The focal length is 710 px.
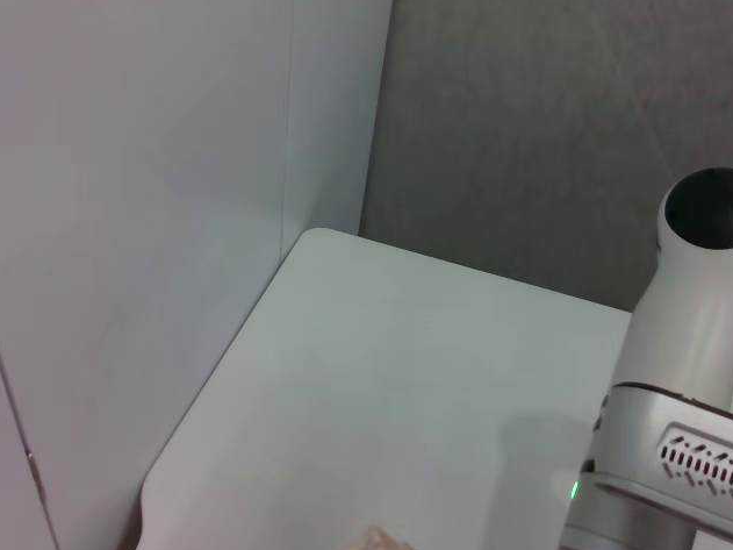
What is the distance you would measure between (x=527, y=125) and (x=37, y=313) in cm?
78.4

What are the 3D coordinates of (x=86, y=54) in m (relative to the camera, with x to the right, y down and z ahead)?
(-0.134, -0.106, 0.342)

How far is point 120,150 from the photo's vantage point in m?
0.392

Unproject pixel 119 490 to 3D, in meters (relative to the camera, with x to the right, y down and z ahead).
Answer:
(-0.180, 0.157, 0.518)

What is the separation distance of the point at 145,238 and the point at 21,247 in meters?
0.118

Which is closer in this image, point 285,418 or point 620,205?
point 285,418

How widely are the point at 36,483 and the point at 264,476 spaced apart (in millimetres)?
206

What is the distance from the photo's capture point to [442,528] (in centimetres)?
56.1

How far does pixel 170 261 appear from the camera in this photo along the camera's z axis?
49.3cm

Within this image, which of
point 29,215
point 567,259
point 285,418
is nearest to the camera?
point 29,215

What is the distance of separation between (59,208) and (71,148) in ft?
0.100

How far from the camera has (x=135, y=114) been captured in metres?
0.398

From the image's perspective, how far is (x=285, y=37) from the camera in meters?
0.592

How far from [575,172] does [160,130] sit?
740 millimetres

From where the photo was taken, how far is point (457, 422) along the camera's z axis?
25.17 inches

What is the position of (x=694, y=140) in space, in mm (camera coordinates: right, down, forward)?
(438, -181, 961)

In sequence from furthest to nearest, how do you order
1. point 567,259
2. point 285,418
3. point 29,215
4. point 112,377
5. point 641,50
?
1. point 567,259
2. point 641,50
3. point 285,418
4. point 112,377
5. point 29,215

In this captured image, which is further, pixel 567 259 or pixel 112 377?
pixel 567 259

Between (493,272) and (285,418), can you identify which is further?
(493,272)

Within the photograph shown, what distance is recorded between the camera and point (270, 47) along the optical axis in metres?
0.562

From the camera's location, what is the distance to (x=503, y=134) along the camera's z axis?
3.338 ft

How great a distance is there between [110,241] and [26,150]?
9.7 centimetres

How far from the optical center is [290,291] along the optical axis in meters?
0.742
